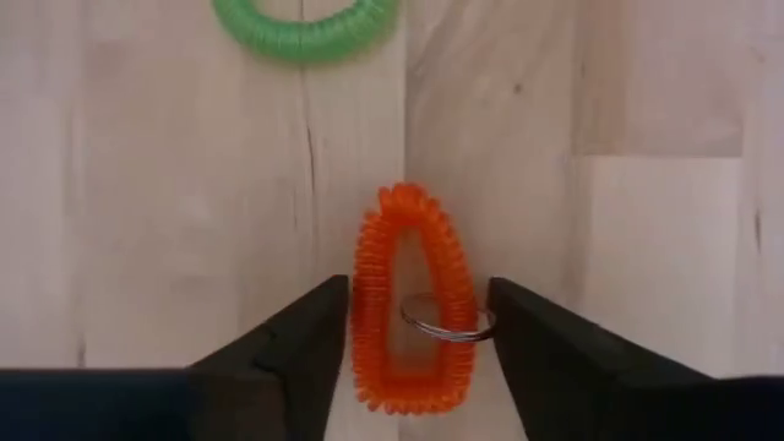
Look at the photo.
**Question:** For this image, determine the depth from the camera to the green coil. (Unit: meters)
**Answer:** ~0.105 m

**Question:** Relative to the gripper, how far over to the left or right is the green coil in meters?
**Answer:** left: 0.028 m

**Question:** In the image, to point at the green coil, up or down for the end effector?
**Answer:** up

